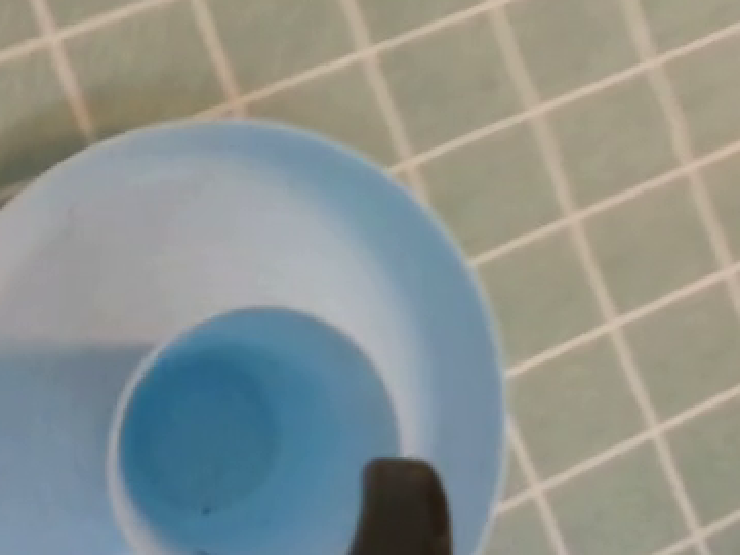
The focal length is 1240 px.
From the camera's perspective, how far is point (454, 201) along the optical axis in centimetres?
41.5

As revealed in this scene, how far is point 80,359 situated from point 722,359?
218 mm

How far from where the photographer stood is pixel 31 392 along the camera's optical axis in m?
0.37

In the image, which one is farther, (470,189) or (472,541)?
(470,189)

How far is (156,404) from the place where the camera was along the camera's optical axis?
1.253 feet

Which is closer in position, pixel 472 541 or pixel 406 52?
pixel 472 541

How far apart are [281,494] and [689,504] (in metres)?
0.14

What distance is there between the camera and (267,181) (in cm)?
39.3

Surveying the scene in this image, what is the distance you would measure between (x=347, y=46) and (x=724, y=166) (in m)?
0.14

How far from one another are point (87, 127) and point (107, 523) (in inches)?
4.79

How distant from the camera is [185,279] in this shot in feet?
1.27

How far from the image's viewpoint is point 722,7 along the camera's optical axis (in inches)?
17.70

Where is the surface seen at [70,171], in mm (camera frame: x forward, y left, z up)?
(371, 90, 32)

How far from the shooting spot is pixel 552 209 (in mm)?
426

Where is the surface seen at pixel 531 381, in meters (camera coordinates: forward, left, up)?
(0.420, -0.054, -0.035)

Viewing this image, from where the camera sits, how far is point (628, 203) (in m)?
0.43

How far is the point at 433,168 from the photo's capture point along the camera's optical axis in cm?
41.4

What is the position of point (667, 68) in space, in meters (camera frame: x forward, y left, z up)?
(0.442, -0.103, 0.073)

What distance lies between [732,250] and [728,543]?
0.10 meters

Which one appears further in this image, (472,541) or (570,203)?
(570,203)

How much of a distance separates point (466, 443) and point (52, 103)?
170mm
